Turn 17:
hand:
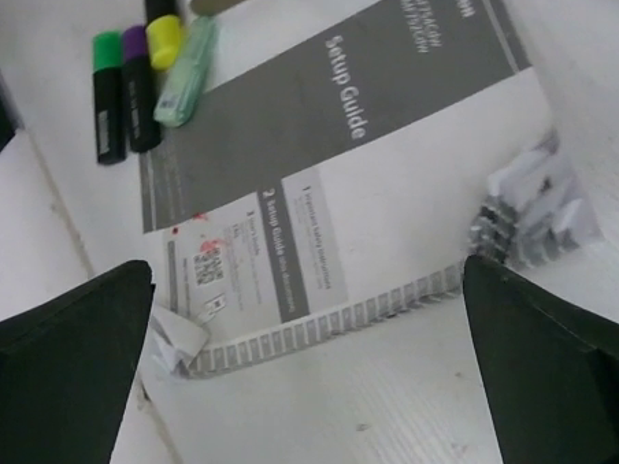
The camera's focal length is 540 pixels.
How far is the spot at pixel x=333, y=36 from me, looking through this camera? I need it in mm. 328 millimeters.
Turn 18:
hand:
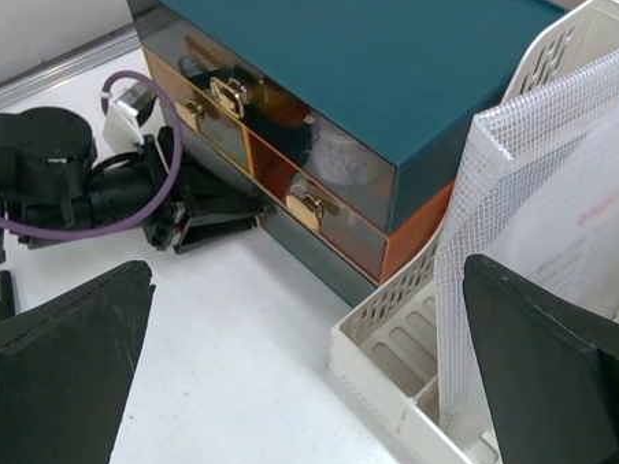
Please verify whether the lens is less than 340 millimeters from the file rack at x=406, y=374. no
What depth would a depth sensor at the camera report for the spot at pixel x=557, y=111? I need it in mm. 248 millimeters or so.
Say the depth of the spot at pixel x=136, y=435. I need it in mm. The depth is 470 millimeters.
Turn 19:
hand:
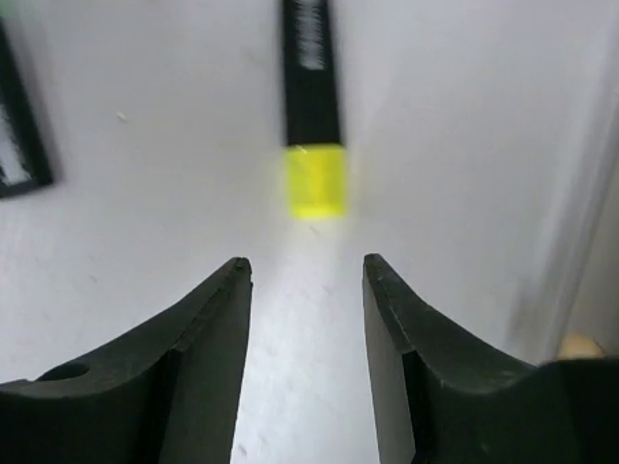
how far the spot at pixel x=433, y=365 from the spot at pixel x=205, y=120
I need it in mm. About 193 millimeters.
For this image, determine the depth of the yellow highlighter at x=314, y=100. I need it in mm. Its depth is about 237 millimeters.
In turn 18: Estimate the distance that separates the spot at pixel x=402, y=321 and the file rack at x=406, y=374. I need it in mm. I get 52 millimeters.
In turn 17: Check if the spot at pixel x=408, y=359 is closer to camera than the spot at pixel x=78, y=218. yes
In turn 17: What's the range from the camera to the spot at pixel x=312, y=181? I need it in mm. Depth: 313 millimeters.
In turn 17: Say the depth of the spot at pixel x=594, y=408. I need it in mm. The camera is 78 millimeters from the spot at pixel x=594, y=408.
